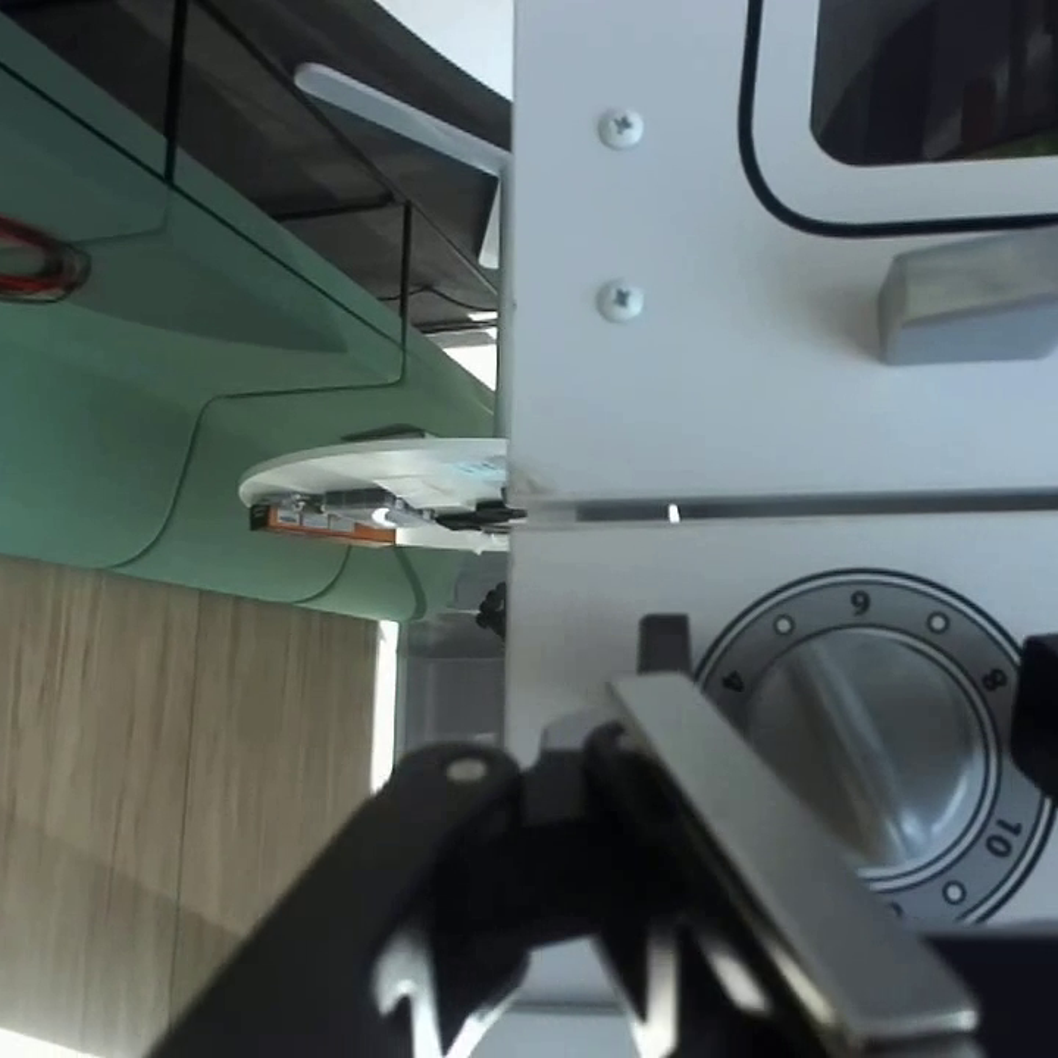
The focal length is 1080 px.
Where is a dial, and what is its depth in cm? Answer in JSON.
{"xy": [857, 673], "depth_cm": 16.8}
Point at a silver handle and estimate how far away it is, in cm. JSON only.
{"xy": [988, 299], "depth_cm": 15.9}
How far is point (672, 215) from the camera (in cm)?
18.8
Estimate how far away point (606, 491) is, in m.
0.182
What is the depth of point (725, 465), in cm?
18.0
